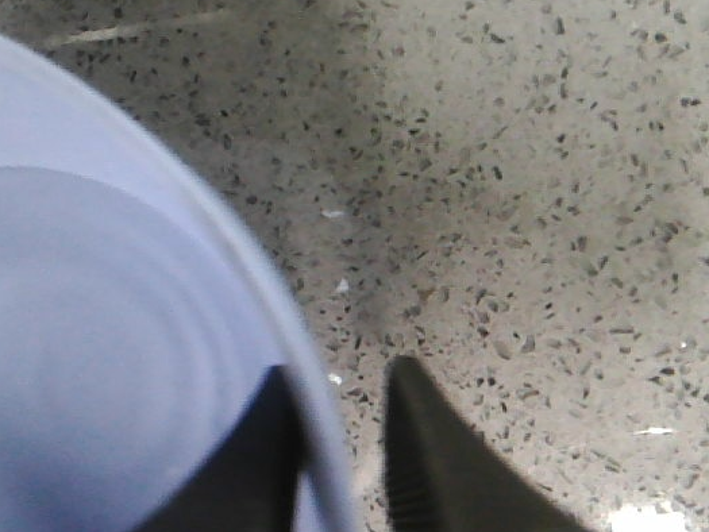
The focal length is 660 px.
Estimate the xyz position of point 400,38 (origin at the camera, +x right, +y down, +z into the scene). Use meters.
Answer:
(0.010, -0.050, 0.144)

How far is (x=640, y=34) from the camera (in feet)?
0.452

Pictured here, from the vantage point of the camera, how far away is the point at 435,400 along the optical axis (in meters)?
0.098

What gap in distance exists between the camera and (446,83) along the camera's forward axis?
0.470ft

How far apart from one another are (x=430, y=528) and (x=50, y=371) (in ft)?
0.355

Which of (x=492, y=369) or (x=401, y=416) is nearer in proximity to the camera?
(x=401, y=416)

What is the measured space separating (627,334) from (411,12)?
83 millimetres

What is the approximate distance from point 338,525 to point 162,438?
0.183ft

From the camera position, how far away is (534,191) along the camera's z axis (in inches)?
5.60

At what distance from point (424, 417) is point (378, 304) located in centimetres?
5.7

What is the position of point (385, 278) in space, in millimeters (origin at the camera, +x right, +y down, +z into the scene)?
(7, 3, 148)

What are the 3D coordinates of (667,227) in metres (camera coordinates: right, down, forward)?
(0.065, -0.008, 0.139)

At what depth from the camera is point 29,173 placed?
14.3 cm

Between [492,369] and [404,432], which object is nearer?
[404,432]

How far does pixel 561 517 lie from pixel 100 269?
0.112 metres

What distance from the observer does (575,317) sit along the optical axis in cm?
14.3

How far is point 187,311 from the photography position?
0.478 feet

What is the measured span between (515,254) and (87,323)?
96 millimetres

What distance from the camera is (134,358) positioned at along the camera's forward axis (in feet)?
0.489

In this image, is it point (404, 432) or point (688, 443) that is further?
point (688, 443)

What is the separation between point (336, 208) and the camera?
148mm
